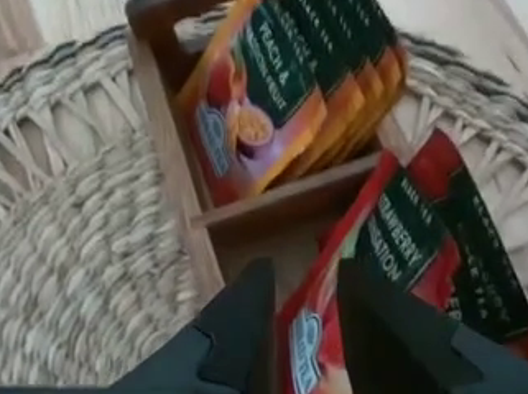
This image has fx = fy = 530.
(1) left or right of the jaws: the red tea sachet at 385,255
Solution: right
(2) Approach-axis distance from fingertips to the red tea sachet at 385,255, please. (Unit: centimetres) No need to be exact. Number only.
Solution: 3
